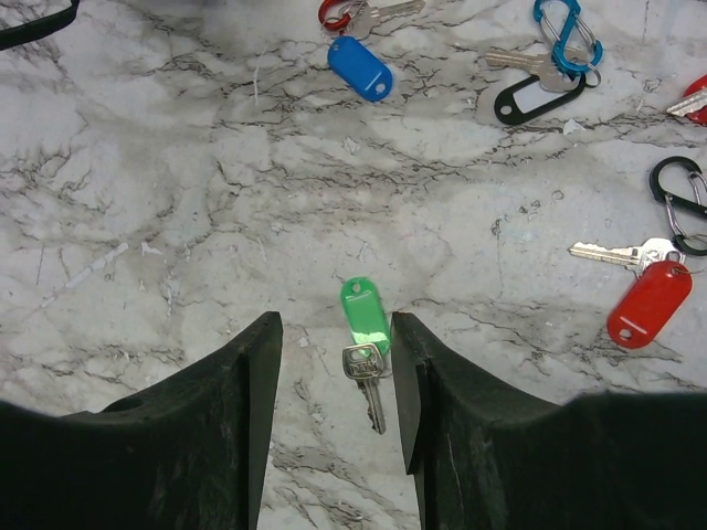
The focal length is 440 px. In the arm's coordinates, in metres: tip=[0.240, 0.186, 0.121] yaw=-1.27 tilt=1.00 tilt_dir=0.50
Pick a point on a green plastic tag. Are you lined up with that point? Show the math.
Green plastic tag: pixel (361, 304)
Where the gripper would land if lowered vertically: (395, 313)
Gap right in the image ≈ -0.020 m
Gap up in the image ≈ 0.006 m
Image right, in the arm's axes = (cos(yaw), sin(yaw)) = (cos(-1.27), sin(-1.27)) = (0.296, -0.955)
Image up, in the arm's axes = (-sin(yaw), cos(yaw)) = (0.955, 0.296)
Move = gap right × image right + gap up × image up = -0.020 × (0.296, -0.955) + 0.006 × (0.955, 0.296) = (0.000, 0.021) m
Target = tip + move = (0.240, 0.186) + (0.000, 0.021) = (0.240, 0.207) m
Distance to move = √(0.000² + 0.021²) = 0.021 m
Lined up (within 0.02 m)? 0.021 ≥ 0.02, so no
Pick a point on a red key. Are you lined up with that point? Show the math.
Red key: pixel (654, 298)
Where the gripper would land if lowered vertically: (395, 313)
Gap right in the image ≈ 0.131 m
Gap up in the image ≈ 0.007 m
Image right, in the arm's axes = (cos(yaw), sin(yaw)) = (cos(-1.27), sin(-1.27)) = (0.296, -0.955)
Image up, in the arm's axes = (-sin(yaw), cos(yaw)) = (0.955, 0.296)
Move = gap right × image right + gap up × image up = 0.131 × (0.296, -0.955) + 0.007 × (0.955, 0.296) = (0.045, -0.123) m
Target = tip + move = (0.240, 0.186) + (0.045, -0.123) = (0.285, 0.063) m
Distance to move = √(0.045² + (-0.123)²) = 0.131 m
Lined up (within 0.02 m)? 0.131 ≥ 0.02, so no
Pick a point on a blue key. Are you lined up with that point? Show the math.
Blue key: pixel (349, 57)
Where the gripper would land if lowered vertically: (395, 313)
Gap right in the image ≈ -0.024 m
Gap up in the image ≈ 0.154 m
Image right, in the arm's axes = (cos(yaw), sin(yaw)) = (cos(-1.27), sin(-1.27)) = (0.296, -0.955)
Image up, in the arm's axes = (-sin(yaw), cos(yaw)) = (0.955, 0.296)
Move = gap right × image right + gap up × image up = -0.024 × (0.296, -0.955) + 0.154 × (0.955, 0.296) = (0.140, 0.069) m
Target = tip + move = (0.240, 0.186) + (0.140, 0.069) = (0.380, 0.255) m
Distance to move = √(0.140² + 0.069²) = 0.156 m
Lined up (within 0.02 m)? 0.156 ≥ 0.02, so no
